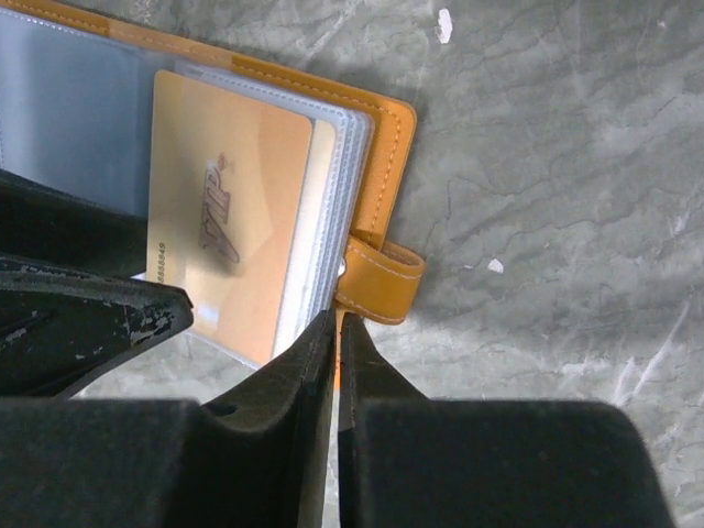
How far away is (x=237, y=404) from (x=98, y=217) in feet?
0.350

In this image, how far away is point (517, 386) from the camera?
0.154 meters

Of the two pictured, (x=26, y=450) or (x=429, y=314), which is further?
(x=429, y=314)

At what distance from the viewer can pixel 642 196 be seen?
4.83 inches

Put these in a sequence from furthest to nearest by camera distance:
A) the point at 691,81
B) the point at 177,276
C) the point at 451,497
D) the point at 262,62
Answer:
the point at 177,276, the point at 262,62, the point at 691,81, the point at 451,497

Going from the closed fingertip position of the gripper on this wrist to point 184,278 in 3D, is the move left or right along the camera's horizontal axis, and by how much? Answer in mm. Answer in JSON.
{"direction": "left", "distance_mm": 54}

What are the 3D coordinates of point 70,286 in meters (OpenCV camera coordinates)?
(-0.070, 0.006, 0.119)

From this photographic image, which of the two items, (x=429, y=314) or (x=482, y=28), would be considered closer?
(x=482, y=28)

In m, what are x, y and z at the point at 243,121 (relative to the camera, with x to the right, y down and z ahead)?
(-0.031, -0.041, 0.138)

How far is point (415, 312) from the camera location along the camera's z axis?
156 millimetres

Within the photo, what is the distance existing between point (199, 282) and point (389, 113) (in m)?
0.085

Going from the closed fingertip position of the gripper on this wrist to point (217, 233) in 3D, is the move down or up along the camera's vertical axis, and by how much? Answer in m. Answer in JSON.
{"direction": "up", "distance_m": 0.028}

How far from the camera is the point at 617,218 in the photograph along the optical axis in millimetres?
127

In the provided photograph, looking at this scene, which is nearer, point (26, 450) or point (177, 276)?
point (26, 450)

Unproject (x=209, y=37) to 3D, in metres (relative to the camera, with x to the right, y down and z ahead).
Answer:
(-0.043, -0.069, 0.144)

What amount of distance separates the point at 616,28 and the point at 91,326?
15.2 cm

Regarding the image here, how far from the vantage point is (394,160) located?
0.136 m

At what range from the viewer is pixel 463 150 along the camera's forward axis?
13.3 cm

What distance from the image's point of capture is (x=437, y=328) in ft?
0.511

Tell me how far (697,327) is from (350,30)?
0.126m

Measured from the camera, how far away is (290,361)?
10.1 cm

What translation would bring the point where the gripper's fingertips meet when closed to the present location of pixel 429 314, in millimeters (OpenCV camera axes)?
(30, -2, 6)

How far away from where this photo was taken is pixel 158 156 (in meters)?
0.153

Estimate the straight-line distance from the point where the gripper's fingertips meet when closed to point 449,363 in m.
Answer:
0.041

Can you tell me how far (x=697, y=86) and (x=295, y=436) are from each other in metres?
0.120

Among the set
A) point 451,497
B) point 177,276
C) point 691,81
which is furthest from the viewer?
point 177,276

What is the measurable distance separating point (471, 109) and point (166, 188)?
0.098 meters
